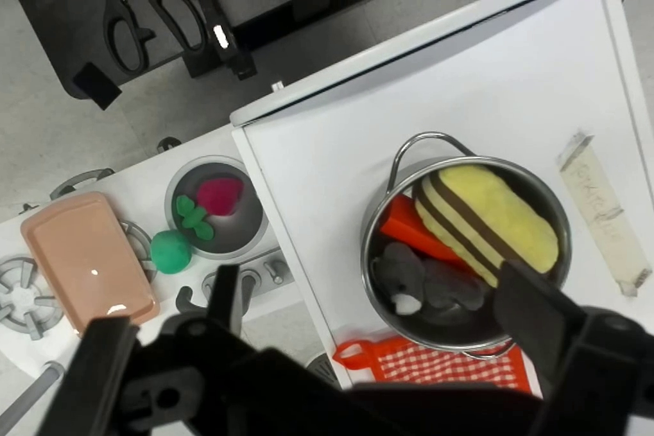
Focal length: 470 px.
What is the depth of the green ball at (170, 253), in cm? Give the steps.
Actual span ≈ 6.6 cm
Edges: (160, 231), (179, 271)
Span in pixels = √((179 − 160)² + (271 − 231)²) = 44 px
Depth = focal length × actual span ÷ span in pixels = 470 × 6.6 ÷ 44 = 70.5 cm
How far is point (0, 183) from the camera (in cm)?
122.1
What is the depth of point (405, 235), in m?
0.306
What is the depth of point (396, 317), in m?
0.300
